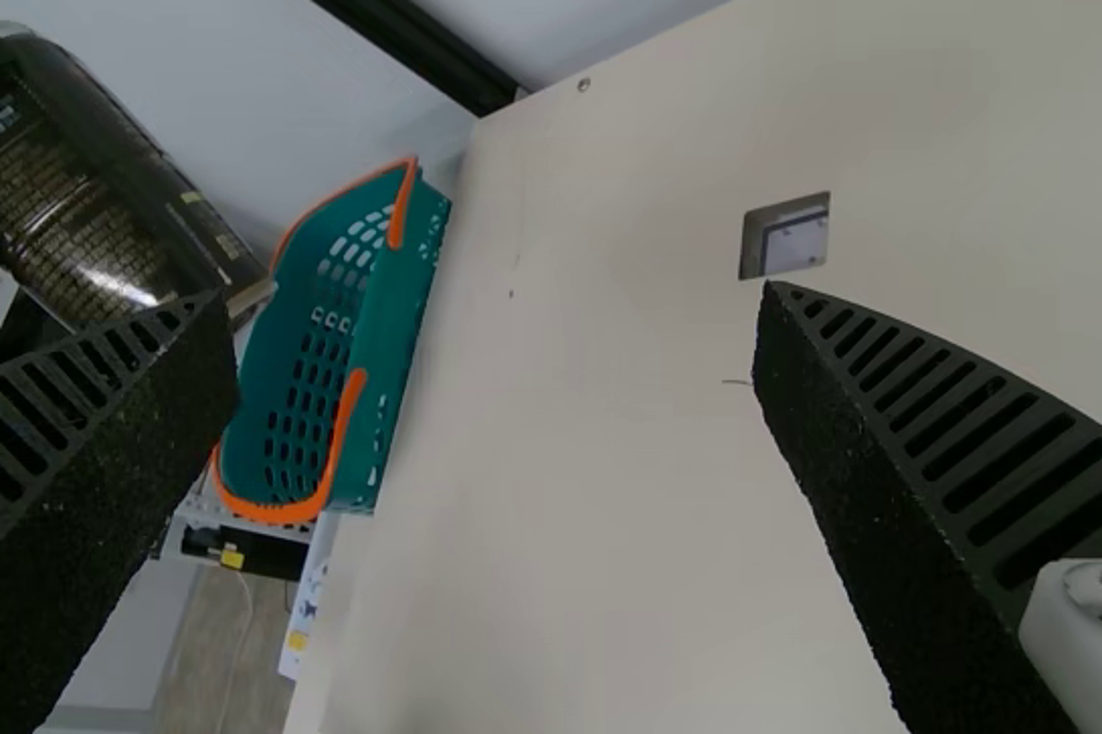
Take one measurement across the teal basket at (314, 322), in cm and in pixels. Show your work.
Real size ≈ 38.5 cm
Opposite edges: (282, 525), (371, 174)
Size in pixels = √((371 - 282)² + (525 - 174)²) = 362 px
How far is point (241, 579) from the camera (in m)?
2.524
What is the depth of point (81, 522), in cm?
8.0
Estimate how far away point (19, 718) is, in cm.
7.1
